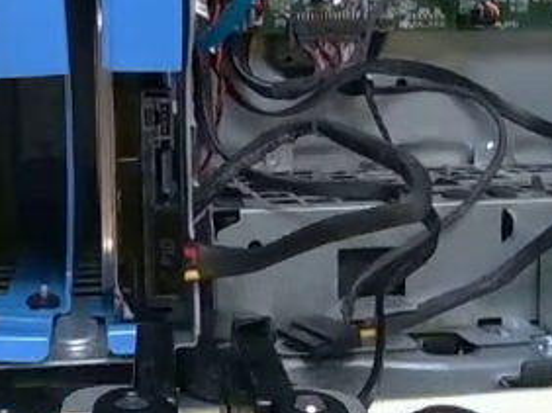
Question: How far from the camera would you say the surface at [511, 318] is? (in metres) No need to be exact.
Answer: 0.29 m.

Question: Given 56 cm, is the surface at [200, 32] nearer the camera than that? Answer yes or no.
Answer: Yes.

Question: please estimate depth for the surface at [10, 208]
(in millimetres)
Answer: 328 mm.

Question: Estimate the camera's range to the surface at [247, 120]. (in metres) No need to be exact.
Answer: 0.35 m.

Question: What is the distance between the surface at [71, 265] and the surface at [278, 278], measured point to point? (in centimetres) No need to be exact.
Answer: 7 cm.

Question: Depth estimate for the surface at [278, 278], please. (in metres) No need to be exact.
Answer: 0.27 m.

